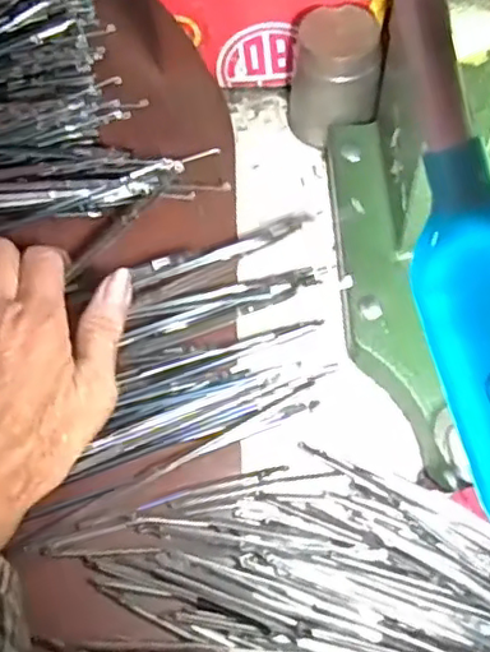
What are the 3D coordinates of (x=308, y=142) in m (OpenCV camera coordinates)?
(0.039, -0.114, 0.459)

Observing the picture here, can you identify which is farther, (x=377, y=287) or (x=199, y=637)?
(x=377, y=287)

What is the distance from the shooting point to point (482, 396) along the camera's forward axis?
14.1cm

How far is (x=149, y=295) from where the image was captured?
1.263 feet

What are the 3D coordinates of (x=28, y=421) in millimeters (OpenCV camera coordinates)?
(-92, 40, 317)

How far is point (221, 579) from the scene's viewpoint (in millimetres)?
317

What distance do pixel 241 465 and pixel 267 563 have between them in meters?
0.049

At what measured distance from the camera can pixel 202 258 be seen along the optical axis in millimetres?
395

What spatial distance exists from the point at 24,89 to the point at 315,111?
0.559 feet

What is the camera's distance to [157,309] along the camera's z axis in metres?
0.383

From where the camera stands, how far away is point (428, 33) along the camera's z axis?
0.118 metres

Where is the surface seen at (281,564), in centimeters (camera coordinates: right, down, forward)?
(1.6, 10.2, 31.8)

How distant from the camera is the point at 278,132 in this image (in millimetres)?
464

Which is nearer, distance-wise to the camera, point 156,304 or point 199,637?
point 199,637

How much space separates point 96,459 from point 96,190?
0.155 metres

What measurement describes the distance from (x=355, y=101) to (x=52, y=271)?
203 mm

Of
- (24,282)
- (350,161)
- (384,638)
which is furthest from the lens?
(350,161)

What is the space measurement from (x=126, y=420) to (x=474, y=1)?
0.793 feet

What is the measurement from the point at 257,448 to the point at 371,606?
0.285ft

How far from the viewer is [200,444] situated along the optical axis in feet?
1.160

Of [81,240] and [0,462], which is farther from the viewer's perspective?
[81,240]

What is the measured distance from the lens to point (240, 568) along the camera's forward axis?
0.318 metres

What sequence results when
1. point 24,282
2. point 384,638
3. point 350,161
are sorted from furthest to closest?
1. point 350,161
2. point 24,282
3. point 384,638
